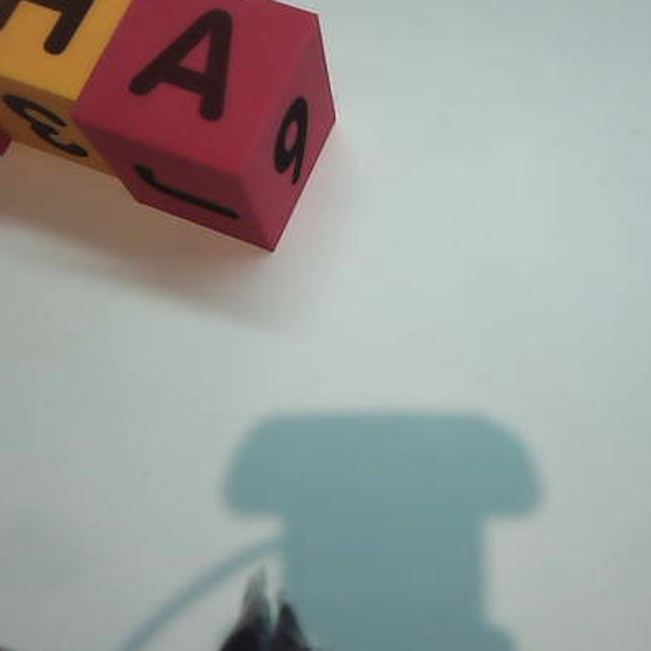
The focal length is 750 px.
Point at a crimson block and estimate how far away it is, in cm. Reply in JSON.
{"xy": [206, 102], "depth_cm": 19.2}
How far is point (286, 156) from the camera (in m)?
0.214
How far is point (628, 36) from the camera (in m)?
0.246
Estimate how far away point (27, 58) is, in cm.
20.0
